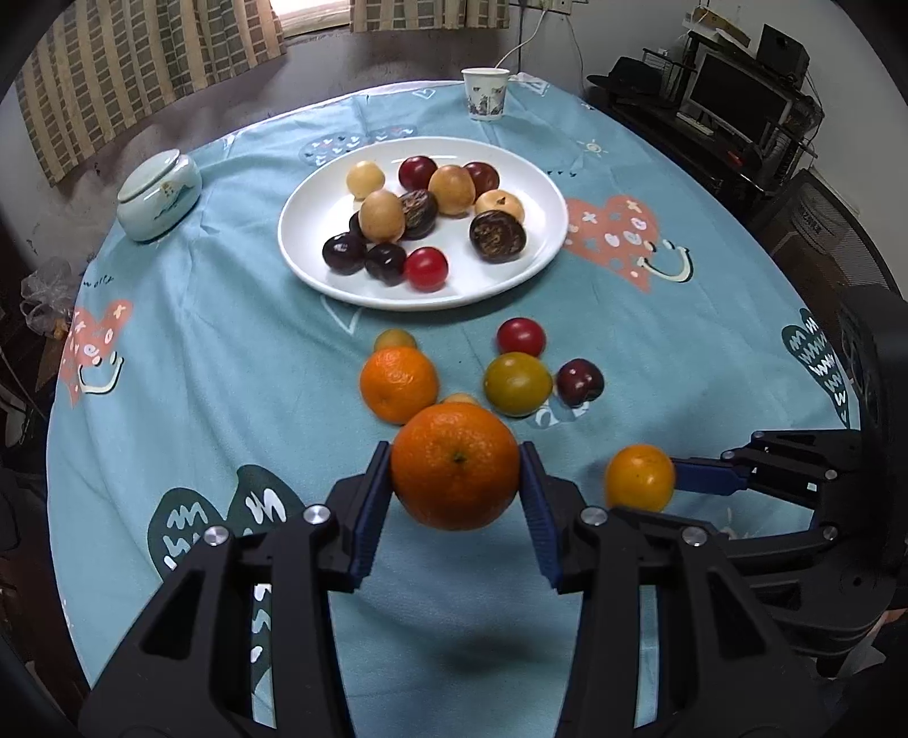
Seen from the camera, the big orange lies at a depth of 4 in.
